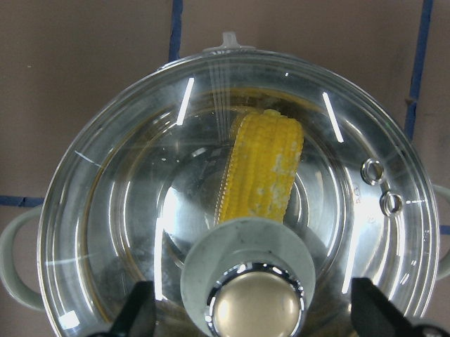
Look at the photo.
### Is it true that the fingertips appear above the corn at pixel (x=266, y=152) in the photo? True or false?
false

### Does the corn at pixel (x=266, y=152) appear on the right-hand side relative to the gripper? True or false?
true

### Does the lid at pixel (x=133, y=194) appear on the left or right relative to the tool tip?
left

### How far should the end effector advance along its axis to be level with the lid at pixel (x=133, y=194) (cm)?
11.0 cm

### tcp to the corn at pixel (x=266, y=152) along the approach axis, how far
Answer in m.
0.078 m

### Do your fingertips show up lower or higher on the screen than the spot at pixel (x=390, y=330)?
higher

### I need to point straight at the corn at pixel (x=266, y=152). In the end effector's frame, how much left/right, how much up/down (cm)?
right 1.6 cm; up 6.1 cm

